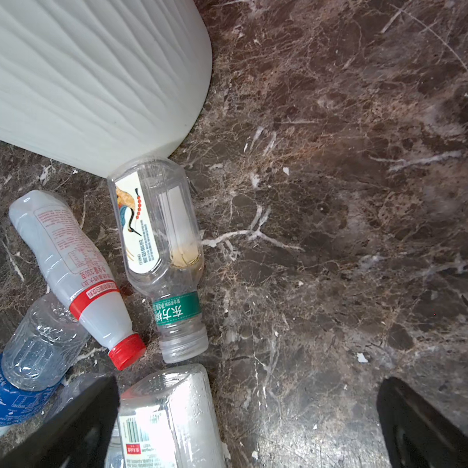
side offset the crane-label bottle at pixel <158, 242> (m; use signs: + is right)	-0.071
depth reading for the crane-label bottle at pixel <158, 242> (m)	0.209
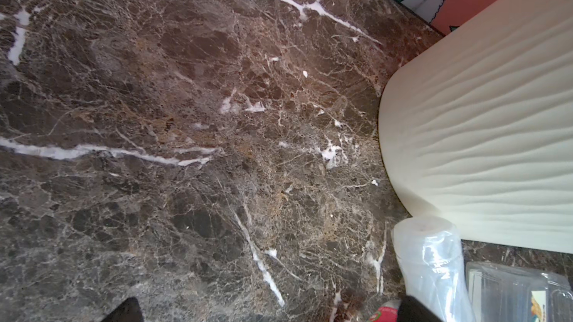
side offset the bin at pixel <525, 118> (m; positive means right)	+0.179
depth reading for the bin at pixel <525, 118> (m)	0.180
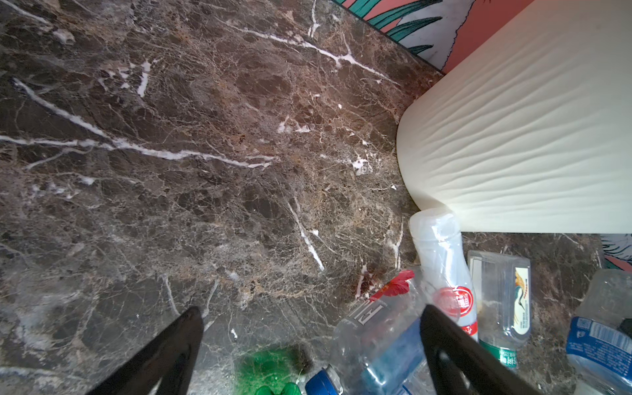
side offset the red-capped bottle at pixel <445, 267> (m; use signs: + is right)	+0.162
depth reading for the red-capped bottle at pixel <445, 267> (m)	0.265
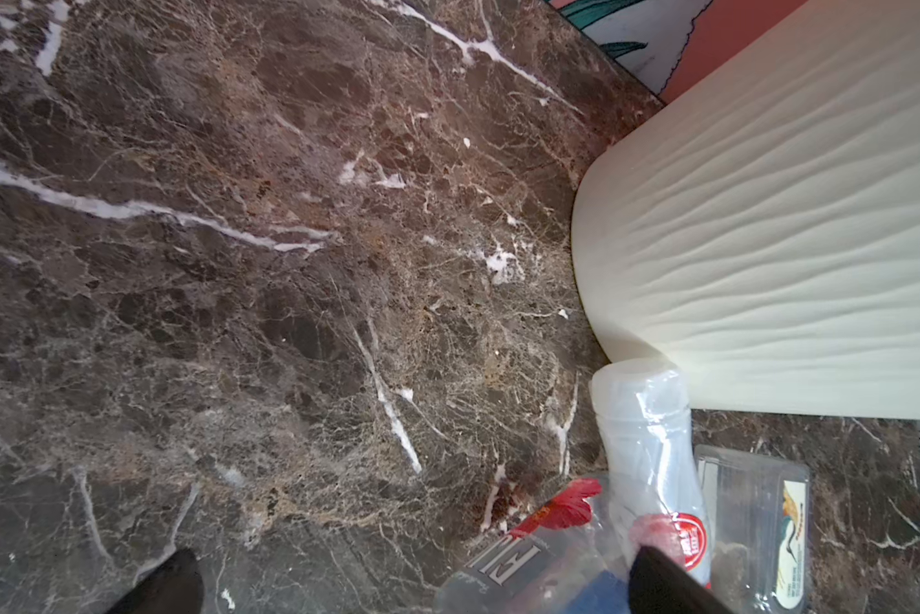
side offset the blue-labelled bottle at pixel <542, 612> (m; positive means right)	+0.060
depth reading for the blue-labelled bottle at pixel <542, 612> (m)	0.200
